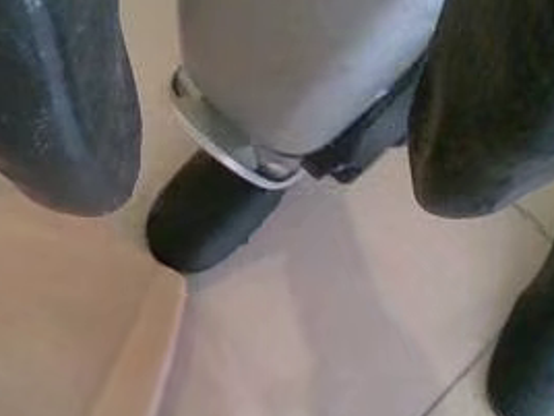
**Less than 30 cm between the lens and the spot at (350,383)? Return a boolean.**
false

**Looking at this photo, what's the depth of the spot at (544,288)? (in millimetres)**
roughly 635 mm

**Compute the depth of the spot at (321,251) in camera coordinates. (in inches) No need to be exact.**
roughly 26 in

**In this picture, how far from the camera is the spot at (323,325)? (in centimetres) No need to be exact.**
roughly 65 cm

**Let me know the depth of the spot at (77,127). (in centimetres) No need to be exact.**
roughly 8 cm

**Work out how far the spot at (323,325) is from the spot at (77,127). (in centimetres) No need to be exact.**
roughly 58 cm

